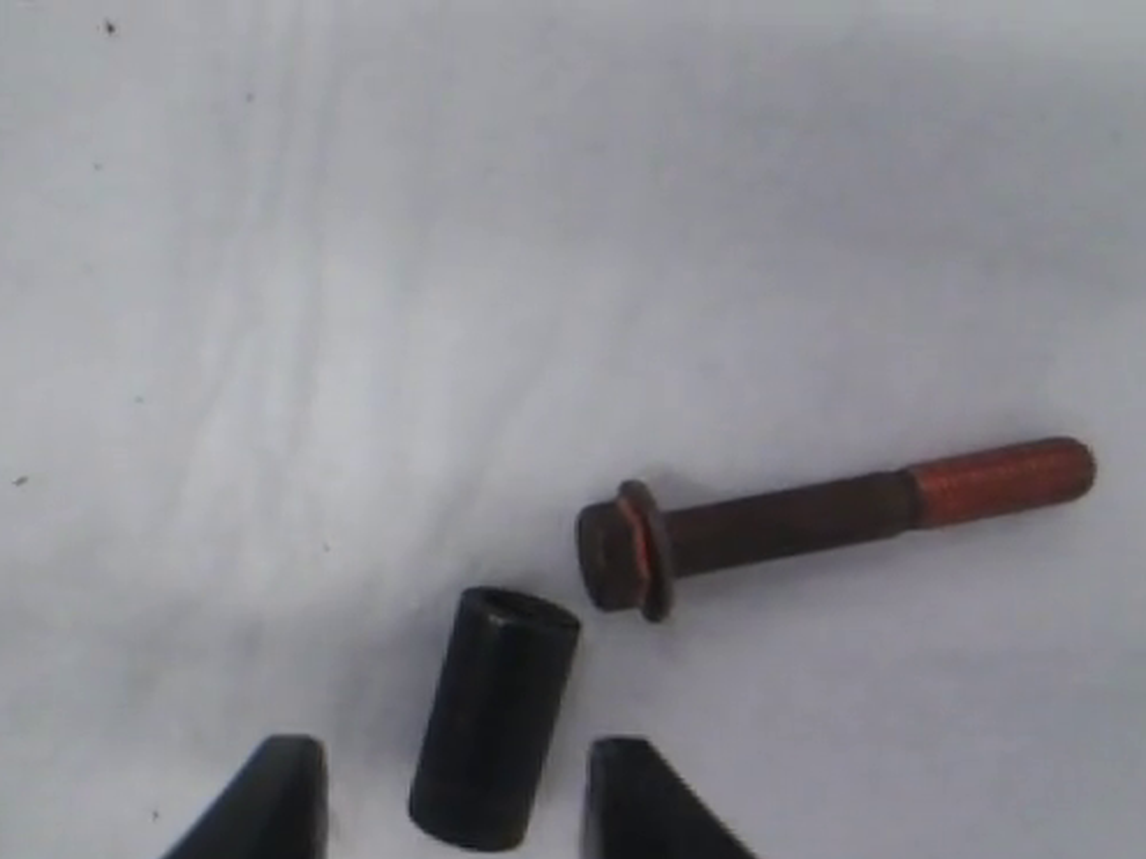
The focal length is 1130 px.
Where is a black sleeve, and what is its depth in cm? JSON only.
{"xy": [498, 721], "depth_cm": 16.1}
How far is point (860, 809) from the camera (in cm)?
18.4
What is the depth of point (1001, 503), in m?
0.172
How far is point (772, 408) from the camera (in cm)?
17.3
